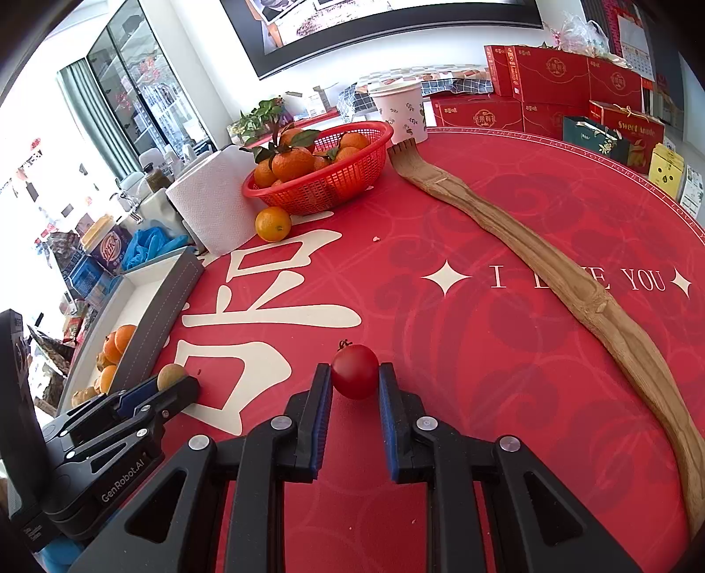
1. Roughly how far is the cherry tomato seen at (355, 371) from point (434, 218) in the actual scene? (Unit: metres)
0.140 m
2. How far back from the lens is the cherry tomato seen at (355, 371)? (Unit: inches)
4.5 in
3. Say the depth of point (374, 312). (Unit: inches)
6.3 in
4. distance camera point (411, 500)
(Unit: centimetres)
8.9 cm
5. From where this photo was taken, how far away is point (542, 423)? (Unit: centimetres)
8.9 cm
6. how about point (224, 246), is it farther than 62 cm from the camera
no
